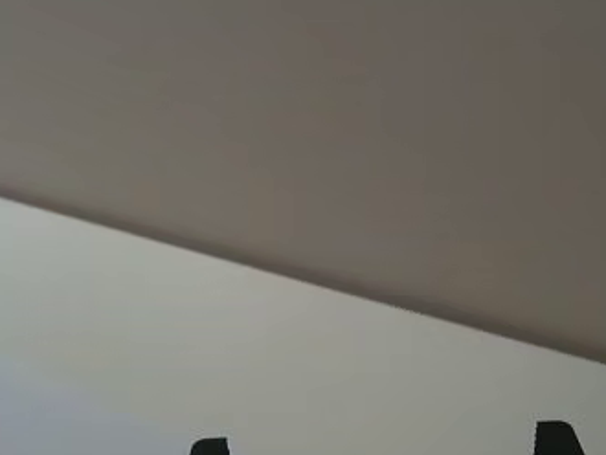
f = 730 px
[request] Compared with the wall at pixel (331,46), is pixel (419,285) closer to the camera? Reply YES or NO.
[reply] NO
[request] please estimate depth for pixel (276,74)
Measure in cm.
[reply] 37.2 centimetres
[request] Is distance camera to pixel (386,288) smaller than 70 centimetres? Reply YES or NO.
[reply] YES
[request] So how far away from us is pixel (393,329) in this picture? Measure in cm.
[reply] 39.3 centimetres
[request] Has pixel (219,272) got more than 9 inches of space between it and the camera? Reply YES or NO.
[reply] YES
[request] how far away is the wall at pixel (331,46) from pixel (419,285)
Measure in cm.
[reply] 14.0 centimetres
